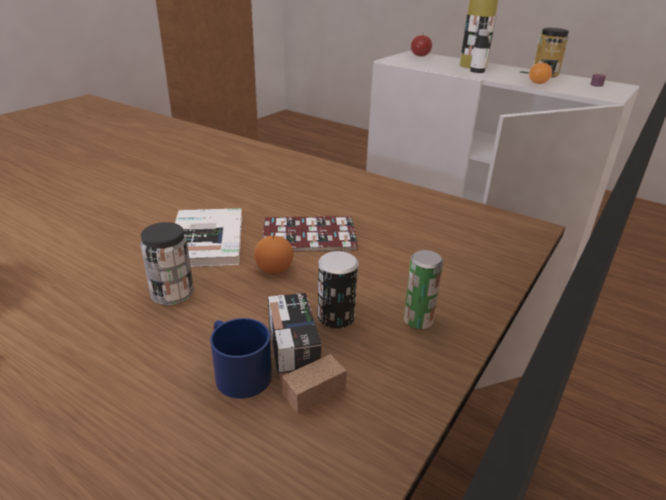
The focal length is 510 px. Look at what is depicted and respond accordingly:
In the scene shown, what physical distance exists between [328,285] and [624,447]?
1271mm

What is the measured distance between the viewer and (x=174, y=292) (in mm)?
910

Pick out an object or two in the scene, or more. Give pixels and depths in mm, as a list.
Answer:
- can (337,289): 836 mm
- mug (241,369): 717 mm
- box (314,383): 723 mm

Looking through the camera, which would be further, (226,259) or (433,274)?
(226,259)

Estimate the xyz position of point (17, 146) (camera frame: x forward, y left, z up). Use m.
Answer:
(1.576, 0.968, 0.318)

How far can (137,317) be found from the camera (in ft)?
2.940

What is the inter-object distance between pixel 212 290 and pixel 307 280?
0.182 m

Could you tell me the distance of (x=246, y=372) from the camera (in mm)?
722

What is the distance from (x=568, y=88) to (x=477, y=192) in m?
0.562

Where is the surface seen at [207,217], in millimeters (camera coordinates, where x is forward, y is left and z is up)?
(1173, 287, 75)

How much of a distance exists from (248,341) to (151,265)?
9.03 inches

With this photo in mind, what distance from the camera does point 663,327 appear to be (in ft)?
6.724

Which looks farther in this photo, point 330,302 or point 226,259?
point 226,259

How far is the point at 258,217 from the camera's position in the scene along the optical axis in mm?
1222

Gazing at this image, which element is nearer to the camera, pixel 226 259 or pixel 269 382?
pixel 269 382

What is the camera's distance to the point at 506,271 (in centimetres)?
105.4

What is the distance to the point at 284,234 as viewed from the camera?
113.7 cm

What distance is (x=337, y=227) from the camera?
1169 mm
